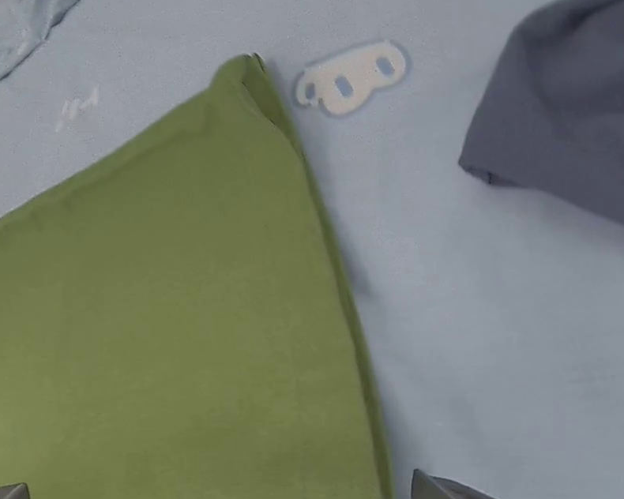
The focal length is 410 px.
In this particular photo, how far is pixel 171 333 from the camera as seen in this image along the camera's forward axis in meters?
0.158

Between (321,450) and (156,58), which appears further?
(156,58)

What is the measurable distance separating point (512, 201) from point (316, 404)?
90mm

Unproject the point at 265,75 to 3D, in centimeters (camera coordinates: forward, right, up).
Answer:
(19.1, -2.0, 8.4)

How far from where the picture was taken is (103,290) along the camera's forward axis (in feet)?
0.588

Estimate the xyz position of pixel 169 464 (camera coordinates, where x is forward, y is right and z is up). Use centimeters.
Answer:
(13.1, -5.0, -7.9)

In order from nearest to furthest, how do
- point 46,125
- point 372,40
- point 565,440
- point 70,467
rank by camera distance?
point 565,440 → point 70,467 → point 372,40 → point 46,125

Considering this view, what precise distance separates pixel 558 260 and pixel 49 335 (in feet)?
0.729

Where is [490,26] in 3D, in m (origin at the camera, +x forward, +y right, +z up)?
(0.159, 0.077, 0.091)

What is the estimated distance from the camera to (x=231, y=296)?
154 millimetres

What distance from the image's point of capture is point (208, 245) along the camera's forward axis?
168 mm

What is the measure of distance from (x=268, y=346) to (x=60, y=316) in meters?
0.120

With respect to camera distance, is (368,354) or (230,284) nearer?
(368,354)

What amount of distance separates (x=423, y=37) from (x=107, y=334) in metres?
0.194

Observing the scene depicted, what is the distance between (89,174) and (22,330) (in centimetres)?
10.3

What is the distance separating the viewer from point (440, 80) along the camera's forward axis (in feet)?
0.522

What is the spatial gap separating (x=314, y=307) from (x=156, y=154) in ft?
0.412

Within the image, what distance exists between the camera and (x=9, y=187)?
0.300 meters

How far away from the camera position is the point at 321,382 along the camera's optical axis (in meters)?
0.127

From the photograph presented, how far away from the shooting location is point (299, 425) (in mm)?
123

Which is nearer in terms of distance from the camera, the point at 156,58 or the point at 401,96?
the point at 401,96

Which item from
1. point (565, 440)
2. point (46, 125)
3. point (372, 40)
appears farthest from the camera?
point (46, 125)

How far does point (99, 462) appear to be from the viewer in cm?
14.3
